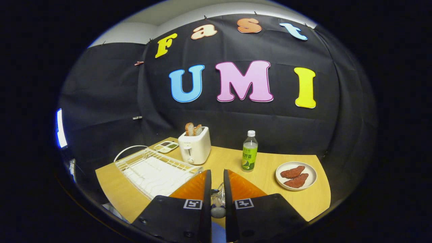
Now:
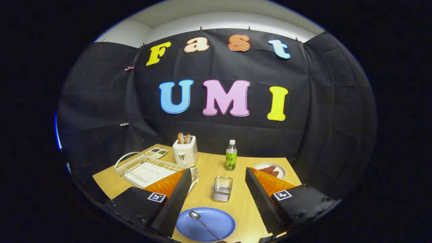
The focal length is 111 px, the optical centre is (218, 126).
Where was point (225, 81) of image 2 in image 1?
[240, 63]
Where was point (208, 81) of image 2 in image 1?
[221, 64]
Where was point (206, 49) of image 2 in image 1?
[214, 34]
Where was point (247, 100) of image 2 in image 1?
[269, 83]
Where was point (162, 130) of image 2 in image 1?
[176, 122]
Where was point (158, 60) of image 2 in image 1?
[166, 51]
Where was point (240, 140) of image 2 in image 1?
[263, 132]
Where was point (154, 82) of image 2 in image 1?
[164, 72]
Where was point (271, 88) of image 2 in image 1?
[296, 69]
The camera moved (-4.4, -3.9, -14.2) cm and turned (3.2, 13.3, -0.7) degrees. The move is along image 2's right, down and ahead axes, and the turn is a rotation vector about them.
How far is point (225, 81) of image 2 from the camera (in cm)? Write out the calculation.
In image 1: (240, 63)
Lens distortion: too large to triangulate
Depth: about 75.3 cm
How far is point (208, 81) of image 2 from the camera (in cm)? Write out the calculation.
In image 1: (221, 64)
Lens distortion: too large to triangulate
Depth: about 76.3 cm
